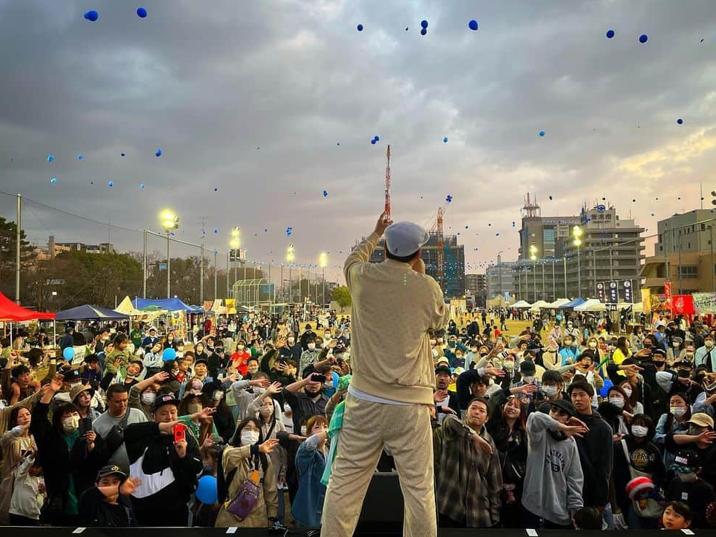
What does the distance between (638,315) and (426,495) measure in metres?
38.4

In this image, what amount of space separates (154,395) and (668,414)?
18.6ft

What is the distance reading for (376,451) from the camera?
2563mm

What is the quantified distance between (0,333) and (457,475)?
74.8ft

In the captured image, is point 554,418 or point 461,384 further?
point 461,384

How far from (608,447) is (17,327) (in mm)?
24344

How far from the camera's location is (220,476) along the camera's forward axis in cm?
437

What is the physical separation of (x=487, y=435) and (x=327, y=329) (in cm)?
2937

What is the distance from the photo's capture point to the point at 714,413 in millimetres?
5790

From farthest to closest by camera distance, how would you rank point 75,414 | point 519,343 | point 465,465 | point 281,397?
point 519,343, point 281,397, point 75,414, point 465,465

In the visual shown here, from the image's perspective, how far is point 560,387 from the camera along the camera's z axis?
5838mm

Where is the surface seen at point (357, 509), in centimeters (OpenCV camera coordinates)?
(0, 117, 253)

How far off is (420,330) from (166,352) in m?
9.44

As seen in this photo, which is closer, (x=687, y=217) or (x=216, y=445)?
(x=216, y=445)

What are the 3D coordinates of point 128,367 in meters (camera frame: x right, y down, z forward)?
(-3.89, 1.69, 8.96)

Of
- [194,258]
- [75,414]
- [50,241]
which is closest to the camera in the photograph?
[75,414]

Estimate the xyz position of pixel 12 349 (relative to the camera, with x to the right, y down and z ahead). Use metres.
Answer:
(-9.29, 2.18, 14.23)

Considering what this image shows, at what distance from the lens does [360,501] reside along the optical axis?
2.55 metres

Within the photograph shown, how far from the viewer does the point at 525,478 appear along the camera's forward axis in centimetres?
392

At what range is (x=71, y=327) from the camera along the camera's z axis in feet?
85.3

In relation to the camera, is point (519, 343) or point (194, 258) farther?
point (194, 258)

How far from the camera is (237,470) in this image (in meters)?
4.28

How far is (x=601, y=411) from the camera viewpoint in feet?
16.8
